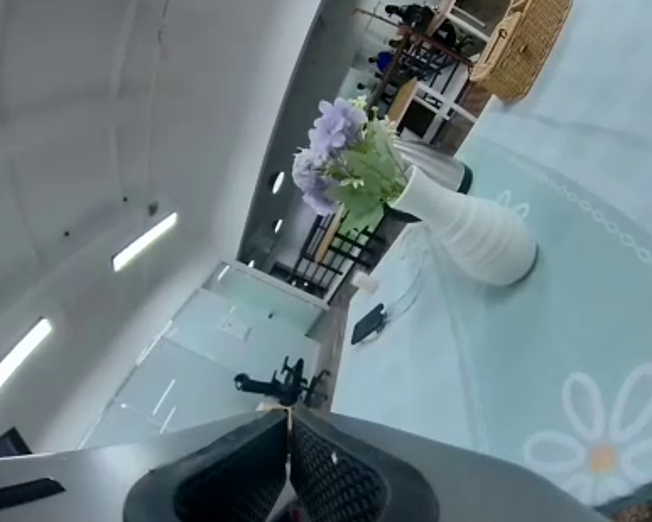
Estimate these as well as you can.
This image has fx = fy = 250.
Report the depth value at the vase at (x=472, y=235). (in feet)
1.0 feet.
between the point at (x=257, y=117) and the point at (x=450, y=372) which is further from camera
The point at (x=257, y=117).
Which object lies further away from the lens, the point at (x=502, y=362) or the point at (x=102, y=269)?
The point at (x=102, y=269).
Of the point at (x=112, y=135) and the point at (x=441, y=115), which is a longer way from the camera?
The point at (x=441, y=115).
